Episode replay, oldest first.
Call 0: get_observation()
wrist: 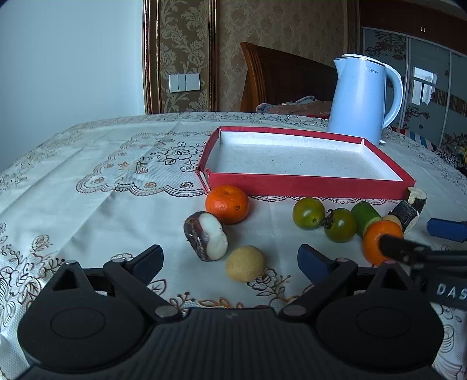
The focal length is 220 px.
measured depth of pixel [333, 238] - 19.4 cm.
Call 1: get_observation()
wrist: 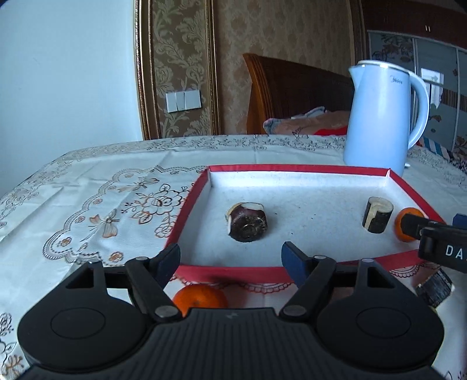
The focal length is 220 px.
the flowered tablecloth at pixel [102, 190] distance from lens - 35.6 cm.
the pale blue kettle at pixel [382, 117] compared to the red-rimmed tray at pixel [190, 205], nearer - The red-rimmed tray.
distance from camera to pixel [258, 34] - 110.9 cm.
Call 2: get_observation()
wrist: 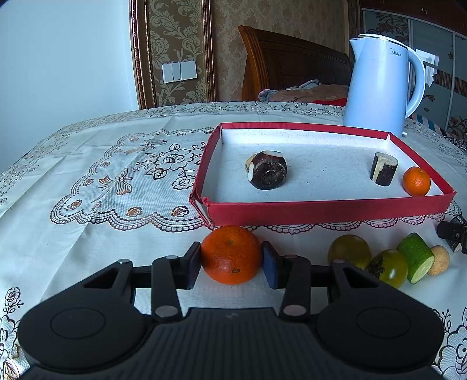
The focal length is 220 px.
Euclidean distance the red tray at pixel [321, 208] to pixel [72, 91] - 99.3 cm.
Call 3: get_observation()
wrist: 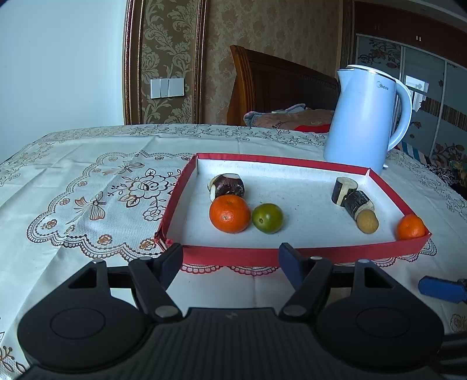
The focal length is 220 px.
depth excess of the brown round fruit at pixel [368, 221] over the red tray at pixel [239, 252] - 5.5 cm.
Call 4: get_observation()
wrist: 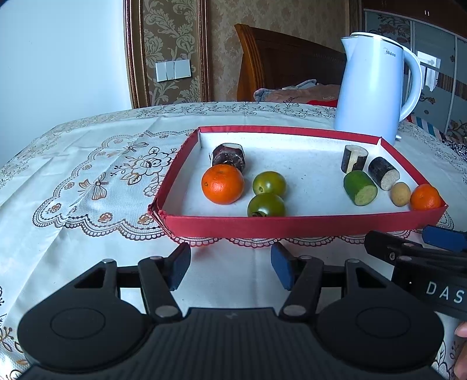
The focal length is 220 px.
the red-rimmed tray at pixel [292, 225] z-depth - 17.3 cm.
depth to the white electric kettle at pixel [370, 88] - 32.0 cm.
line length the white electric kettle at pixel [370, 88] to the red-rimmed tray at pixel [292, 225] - 35.0 cm.
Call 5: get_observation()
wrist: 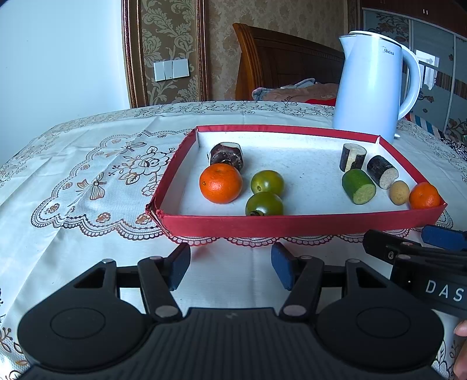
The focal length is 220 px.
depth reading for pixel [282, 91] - 109.9 cm.
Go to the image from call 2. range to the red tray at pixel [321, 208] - 17.7 cm.
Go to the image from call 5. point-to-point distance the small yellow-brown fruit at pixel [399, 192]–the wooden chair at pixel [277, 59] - 130.8 cm.
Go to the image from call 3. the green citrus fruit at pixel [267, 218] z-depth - 22.4 cm.
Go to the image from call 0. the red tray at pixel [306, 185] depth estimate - 25.5 cm.
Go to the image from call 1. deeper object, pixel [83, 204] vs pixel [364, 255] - Pixel [83, 204].
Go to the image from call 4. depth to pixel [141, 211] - 22.0 cm.
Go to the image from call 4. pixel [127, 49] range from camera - 66.9 cm.
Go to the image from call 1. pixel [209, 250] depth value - 22.2 cm.
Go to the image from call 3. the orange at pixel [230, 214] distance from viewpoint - 22.0 cm.
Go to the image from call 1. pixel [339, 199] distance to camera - 29.0 cm.
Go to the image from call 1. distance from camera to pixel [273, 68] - 118.2 cm.
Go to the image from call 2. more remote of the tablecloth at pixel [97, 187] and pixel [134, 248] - The tablecloth at pixel [97, 187].
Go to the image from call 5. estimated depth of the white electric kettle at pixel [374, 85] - 31.3 cm.
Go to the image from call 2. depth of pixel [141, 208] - 22.4 cm.
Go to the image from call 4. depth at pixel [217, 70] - 106.2 cm.
